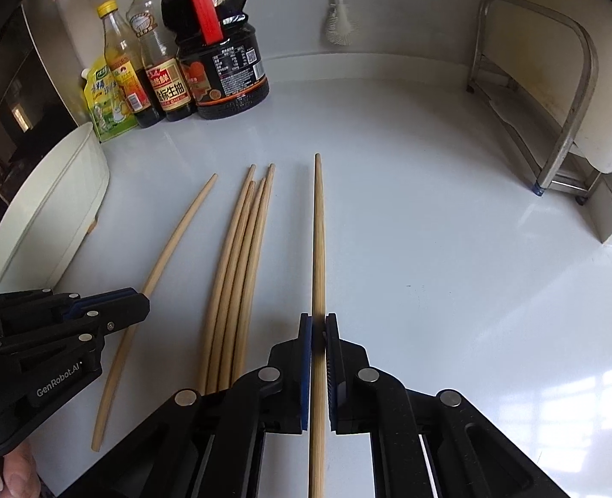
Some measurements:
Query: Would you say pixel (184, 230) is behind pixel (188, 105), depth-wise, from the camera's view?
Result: no
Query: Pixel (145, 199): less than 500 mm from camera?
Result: yes
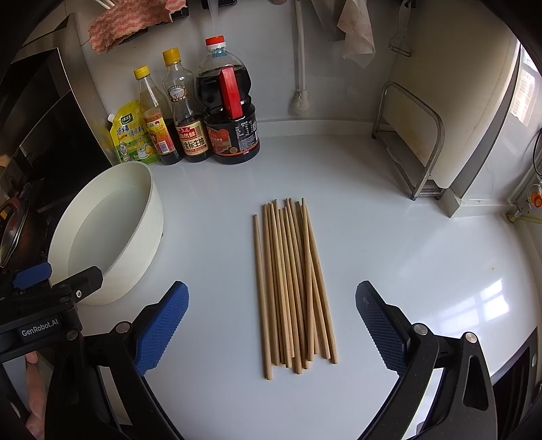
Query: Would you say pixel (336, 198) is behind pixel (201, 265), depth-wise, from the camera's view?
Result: yes
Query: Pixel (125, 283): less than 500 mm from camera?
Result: yes
